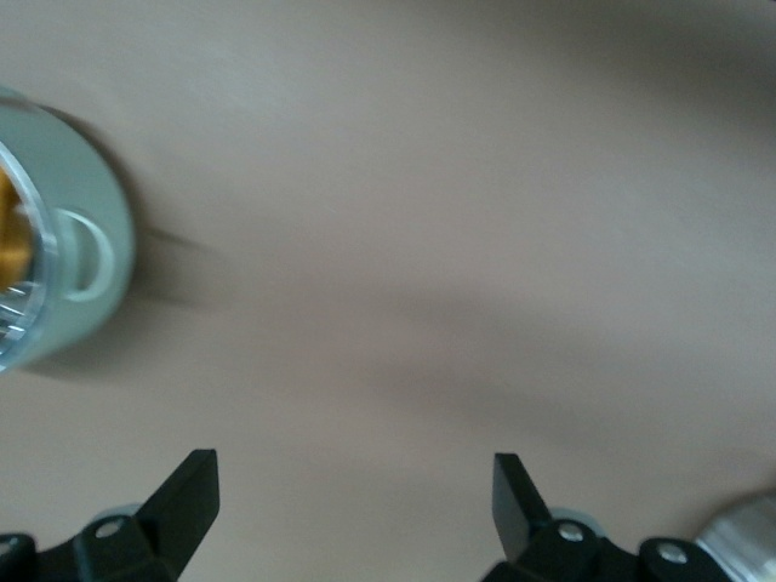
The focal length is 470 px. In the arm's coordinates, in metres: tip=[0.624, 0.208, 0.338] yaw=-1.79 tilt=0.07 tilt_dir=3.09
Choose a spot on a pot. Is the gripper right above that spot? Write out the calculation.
Pot: at (68, 273)
Where the gripper would land: (373, 289)
Gap right in the image ≈ -0.236 m
Gap up in the image ≈ 0.040 m
Image right, in the arm's axes = (cos(yaw), sin(yaw)) = (cos(-1.79), sin(-1.79)) = (-0.217, -0.976)
Image up, in the arm's axes = (-sin(yaw), cos(yaw)) = (0.976, -0.217)
Move = gap right * image right + gap up * image up = -0.236 * (-0.217, -0.976) + 0.040 * (0.976, -0.217) = (0.090, 0.222) m
Goal = tip + move = (0.624, 0.208) + (0.090, 0.222) = (0.714, 0.430) m
Length of the move = sqrt(0.090^2 + 0.222^2) = 0.240 m
Lined up (within 0.02 m)? 0.240 >= 0.02, so no
